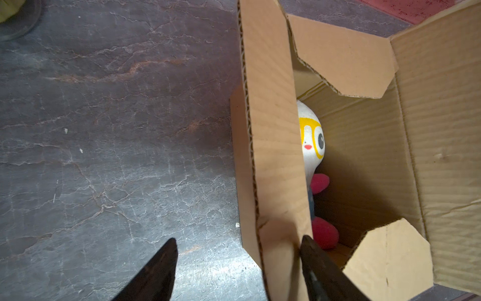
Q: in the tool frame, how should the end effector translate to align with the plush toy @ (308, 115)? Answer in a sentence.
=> Translate 3.8 inches right and 1.0 inches up.
